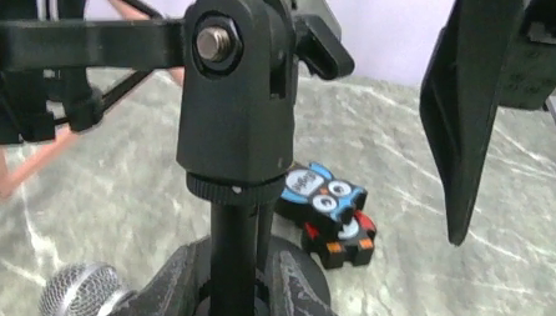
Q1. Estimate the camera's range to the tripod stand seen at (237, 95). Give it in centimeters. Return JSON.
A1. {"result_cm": 9.5}

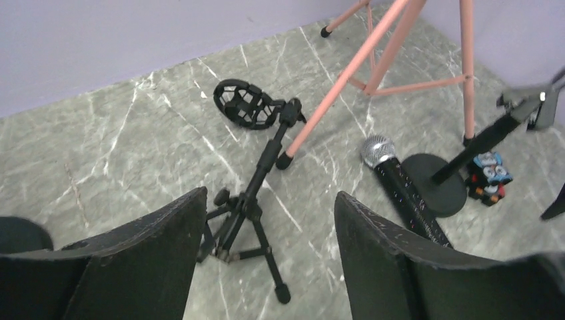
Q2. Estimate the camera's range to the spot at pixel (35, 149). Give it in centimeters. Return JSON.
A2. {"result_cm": 39.6}

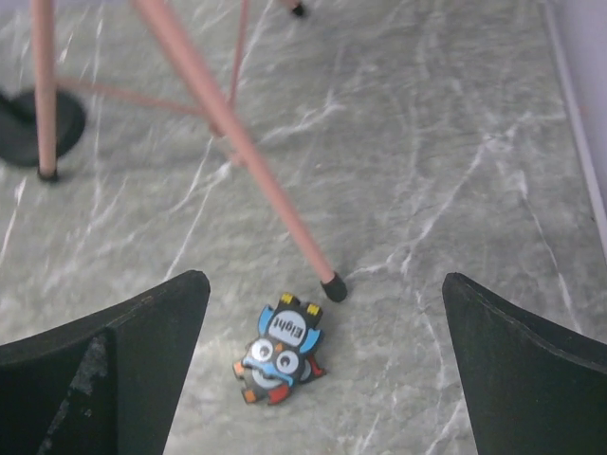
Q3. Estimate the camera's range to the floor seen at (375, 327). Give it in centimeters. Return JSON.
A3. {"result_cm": 36.7}

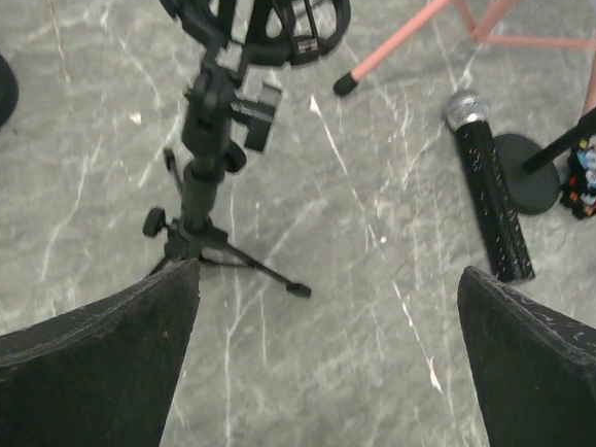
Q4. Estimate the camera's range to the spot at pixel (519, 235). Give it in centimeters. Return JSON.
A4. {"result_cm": 44.5}

